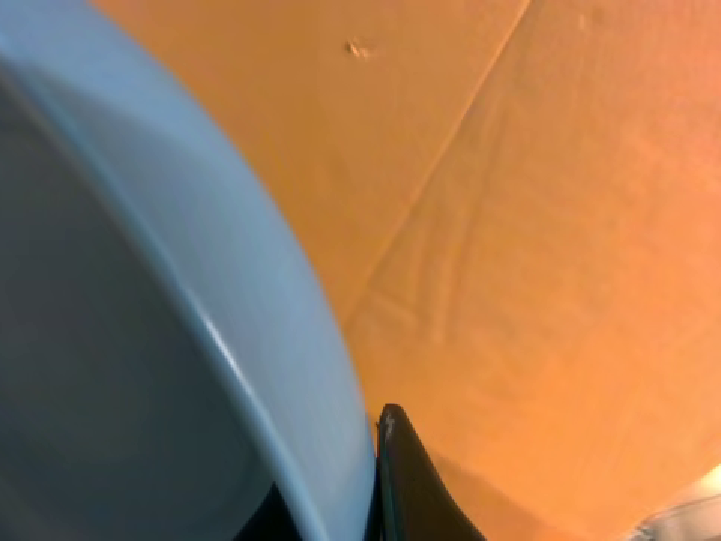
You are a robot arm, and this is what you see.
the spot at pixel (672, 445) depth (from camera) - 51.4 centimetres
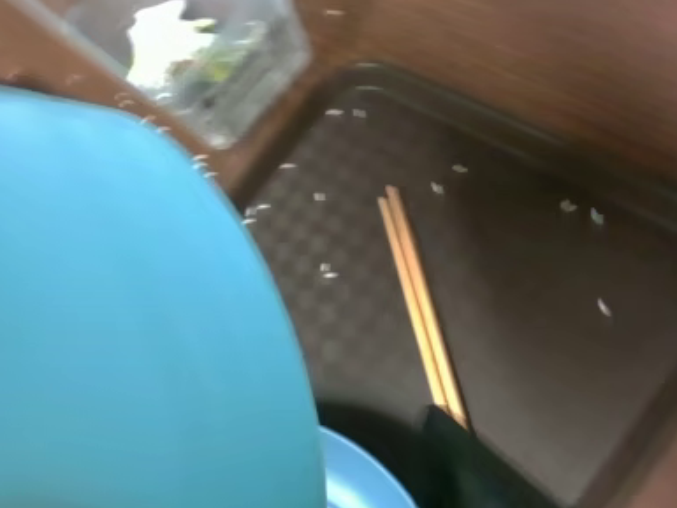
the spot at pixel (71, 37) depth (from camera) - 55.1 centimetres
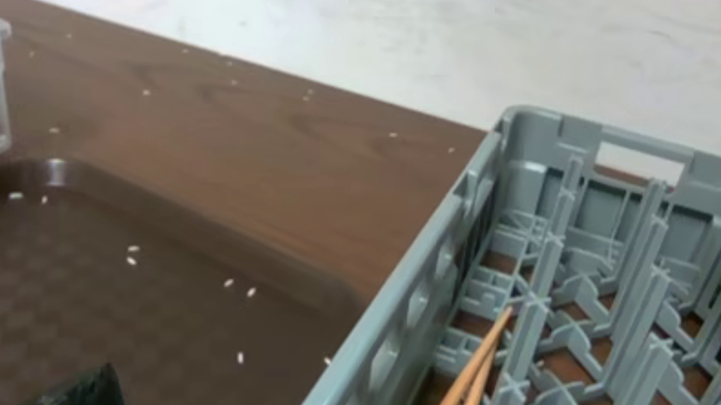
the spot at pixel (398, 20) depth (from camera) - 62.1 centimetres
